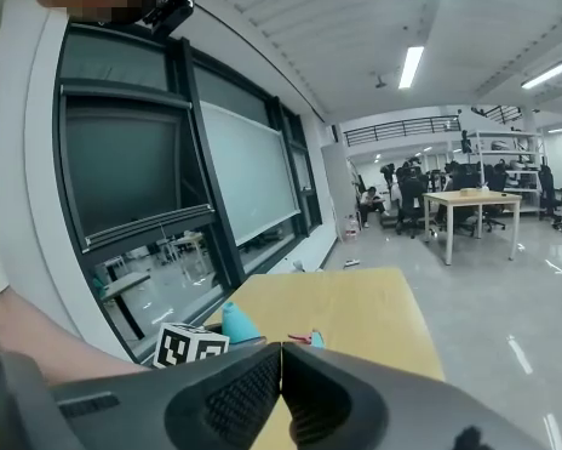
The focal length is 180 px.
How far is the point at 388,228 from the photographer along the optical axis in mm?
3485

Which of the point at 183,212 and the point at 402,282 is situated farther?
the point at 183,212

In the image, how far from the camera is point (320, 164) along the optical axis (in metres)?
3.396

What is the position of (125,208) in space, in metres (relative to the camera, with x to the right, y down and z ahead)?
(-1.002, -0.144, 0.989)

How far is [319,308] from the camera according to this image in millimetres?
460

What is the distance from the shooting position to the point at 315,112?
349.7 centimetres

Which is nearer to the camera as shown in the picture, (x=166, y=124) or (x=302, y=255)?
(x=166, y=124)

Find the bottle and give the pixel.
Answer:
[240, 323]

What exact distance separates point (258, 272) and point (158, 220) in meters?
1.083

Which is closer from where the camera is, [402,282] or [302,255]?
[402,282]

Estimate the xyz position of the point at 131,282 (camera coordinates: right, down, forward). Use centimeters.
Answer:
(-125.9, 43.2, 123.0)

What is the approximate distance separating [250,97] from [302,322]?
2667 millimetres

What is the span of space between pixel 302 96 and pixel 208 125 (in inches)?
82.17

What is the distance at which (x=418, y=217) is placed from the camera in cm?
276.2

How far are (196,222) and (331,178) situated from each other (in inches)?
110.21

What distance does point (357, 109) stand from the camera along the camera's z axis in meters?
3.743

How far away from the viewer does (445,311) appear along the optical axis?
105.5 cm

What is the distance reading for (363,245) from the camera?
293.4 centimetres
